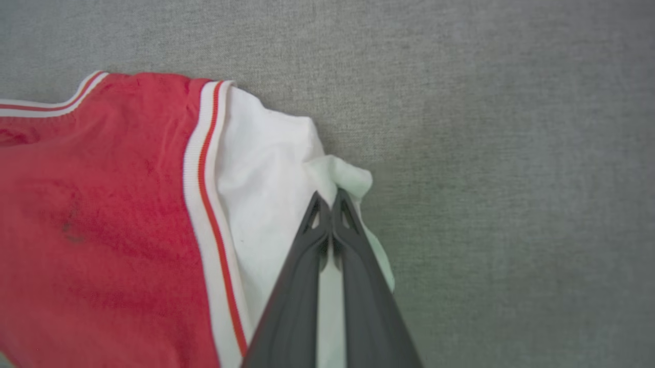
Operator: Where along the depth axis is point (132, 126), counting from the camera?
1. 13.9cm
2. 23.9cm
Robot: 1
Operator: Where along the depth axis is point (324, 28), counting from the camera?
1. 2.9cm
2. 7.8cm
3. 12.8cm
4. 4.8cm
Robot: 3
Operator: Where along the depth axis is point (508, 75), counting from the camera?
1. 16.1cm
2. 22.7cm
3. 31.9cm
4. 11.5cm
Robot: 4
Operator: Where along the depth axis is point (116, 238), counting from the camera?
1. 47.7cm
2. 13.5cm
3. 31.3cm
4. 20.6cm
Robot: 2
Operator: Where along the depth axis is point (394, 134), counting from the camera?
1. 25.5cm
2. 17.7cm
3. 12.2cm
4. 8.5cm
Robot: 3
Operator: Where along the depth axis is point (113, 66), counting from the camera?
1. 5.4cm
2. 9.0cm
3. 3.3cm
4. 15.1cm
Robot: 4
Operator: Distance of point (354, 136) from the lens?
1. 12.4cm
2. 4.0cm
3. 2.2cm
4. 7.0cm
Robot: 1
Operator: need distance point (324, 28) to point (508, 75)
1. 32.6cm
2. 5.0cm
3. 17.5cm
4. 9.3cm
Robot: 4
